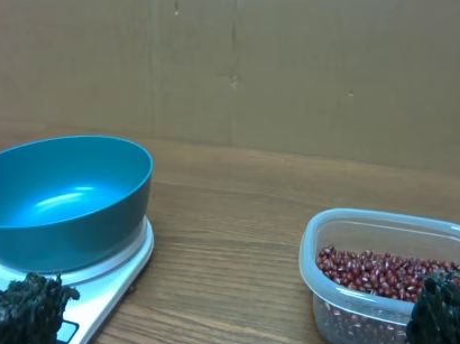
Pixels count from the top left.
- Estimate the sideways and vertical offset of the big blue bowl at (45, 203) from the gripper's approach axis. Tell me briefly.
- Move the gripper 21.2 cm left and 12.8 cm down.
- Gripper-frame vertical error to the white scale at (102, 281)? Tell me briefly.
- Move 15.4 cm down.
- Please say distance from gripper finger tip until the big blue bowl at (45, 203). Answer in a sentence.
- The distance separating the big blue bowl at (45, 203) from the fingertips is 35.8 cm.
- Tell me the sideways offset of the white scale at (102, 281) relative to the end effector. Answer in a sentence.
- In the left-right direction, the white scale at (102, 281) is displaced from the claw by 12.3 cm left.
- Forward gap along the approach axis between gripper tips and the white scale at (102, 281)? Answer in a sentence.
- Counting only the direction the gripper points, the white scale at (102, 281) is ahead of the jaw tips by 17.1 cm.
